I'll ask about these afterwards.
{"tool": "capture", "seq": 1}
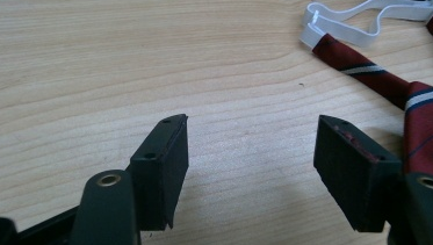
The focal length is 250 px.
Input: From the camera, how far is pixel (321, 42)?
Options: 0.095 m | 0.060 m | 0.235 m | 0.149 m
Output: 0.149 m
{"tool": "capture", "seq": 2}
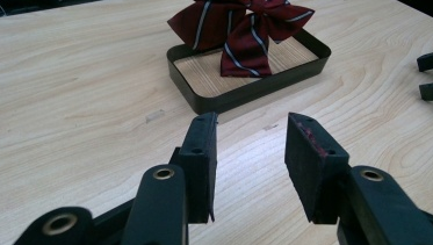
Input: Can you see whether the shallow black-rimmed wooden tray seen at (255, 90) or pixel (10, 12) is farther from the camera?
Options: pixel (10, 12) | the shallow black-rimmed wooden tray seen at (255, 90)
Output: pixel (10, 12)
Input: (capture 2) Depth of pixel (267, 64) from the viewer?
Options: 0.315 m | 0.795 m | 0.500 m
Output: 0.315 m
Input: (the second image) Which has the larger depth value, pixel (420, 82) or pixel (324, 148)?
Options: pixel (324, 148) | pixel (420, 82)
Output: pixel (420, 82)
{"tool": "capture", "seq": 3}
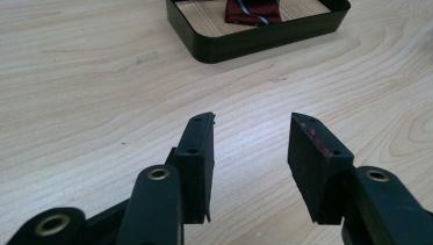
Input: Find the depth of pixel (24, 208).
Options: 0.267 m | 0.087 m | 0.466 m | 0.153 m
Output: 0.153 m
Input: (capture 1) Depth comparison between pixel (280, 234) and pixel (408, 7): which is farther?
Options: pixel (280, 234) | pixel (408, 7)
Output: pixel (408, 7)
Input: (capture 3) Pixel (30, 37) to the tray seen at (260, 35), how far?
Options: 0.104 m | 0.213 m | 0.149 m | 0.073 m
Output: 0.213 m
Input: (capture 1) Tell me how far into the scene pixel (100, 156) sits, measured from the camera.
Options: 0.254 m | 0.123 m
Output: 0.123 m
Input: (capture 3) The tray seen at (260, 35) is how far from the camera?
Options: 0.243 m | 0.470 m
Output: 0.243 m
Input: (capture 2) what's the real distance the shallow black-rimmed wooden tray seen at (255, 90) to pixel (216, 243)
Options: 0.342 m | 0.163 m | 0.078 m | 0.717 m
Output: 0.163 m
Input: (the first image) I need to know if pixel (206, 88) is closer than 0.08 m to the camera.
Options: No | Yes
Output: No
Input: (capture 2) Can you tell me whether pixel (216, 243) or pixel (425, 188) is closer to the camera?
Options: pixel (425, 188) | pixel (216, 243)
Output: pixel (216, 243)
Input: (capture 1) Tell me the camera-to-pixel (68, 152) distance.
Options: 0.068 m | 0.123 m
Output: 0.123 m
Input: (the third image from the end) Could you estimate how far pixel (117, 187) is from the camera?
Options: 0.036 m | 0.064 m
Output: 0.064 m
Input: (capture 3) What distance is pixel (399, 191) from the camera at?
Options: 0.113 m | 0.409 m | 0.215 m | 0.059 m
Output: 0.059 m
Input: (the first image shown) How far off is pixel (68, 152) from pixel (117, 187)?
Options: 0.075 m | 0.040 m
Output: 0.075 m
